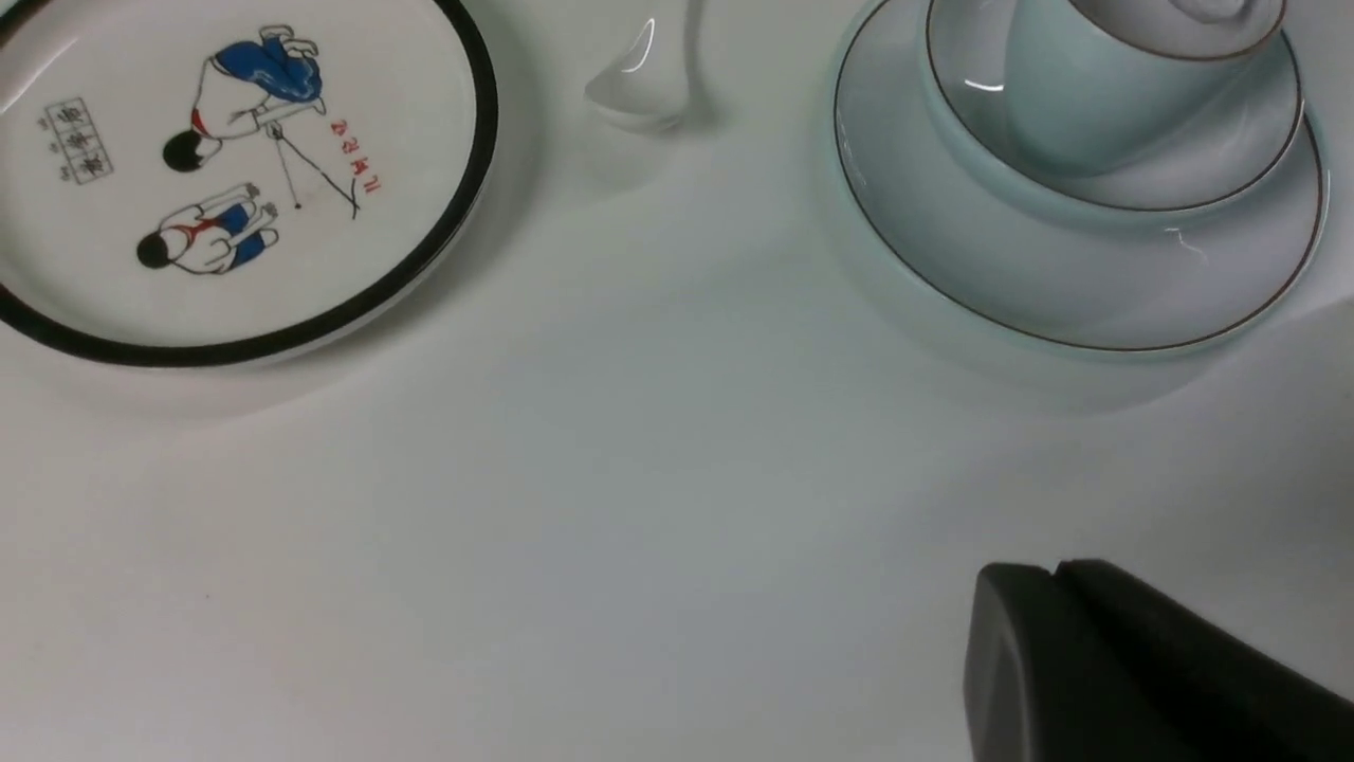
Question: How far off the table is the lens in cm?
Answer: 29.8 centimetres

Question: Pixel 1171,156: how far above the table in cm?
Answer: 3.4 centimetres

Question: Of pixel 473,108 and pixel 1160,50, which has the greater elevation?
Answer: pixel 1160,50

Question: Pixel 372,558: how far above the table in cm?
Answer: 0.0 centimetres

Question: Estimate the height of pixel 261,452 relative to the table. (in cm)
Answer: 0.0 centimetres

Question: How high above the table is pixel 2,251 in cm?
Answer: 1.5 centimetres

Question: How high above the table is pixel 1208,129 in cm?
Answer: 4.0 centimetres

